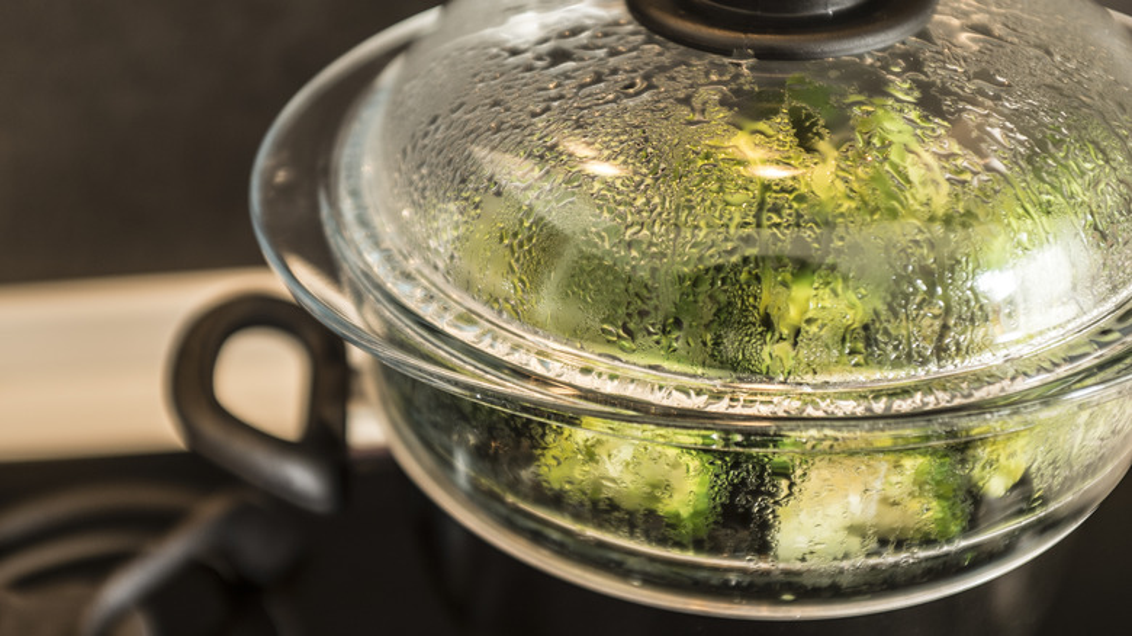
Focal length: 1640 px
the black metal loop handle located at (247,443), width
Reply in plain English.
Maybe 51 mm.

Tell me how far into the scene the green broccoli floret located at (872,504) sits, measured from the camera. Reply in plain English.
It's roughly 387 mm from the lens.

